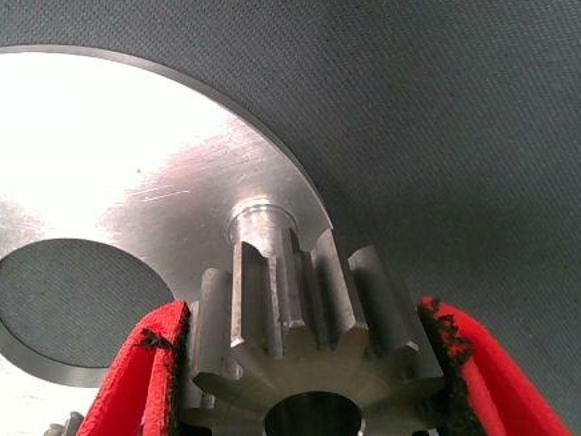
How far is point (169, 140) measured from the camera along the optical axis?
0.111 m

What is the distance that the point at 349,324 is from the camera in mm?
72

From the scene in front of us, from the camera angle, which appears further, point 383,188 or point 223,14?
point 383,188

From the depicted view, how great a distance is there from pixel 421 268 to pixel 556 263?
0.039 m

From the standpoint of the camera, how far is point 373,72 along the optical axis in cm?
11.5

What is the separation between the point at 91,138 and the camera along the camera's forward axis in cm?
10.8

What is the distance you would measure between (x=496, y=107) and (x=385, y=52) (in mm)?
32

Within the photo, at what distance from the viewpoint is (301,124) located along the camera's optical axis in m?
0.120

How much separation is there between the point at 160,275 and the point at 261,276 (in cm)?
5.4

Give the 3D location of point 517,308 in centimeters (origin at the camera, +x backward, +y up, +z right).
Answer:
(-15.9, -2.7, 6.7)

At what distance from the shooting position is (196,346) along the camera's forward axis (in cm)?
7.7

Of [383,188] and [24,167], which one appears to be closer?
[24,167]

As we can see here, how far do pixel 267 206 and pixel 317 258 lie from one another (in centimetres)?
3.6

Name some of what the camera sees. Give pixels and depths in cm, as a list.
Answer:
- bare peg [260,223]: 11.8 cm
- larger gear [311,352]: 7.3 cm

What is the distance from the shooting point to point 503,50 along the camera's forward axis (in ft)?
0.382

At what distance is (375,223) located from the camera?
137 mm

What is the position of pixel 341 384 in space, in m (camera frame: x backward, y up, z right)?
(-0.077, -0.024, 0.007)

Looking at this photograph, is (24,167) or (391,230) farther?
(391,230)
